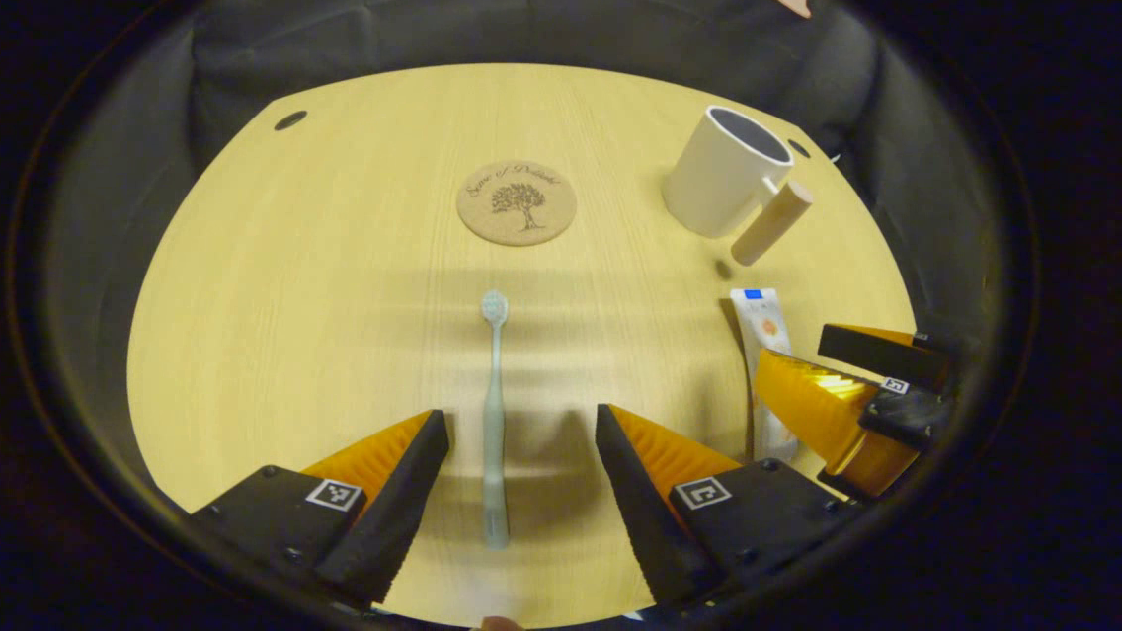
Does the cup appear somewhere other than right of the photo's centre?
no

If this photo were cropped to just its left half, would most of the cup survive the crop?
no

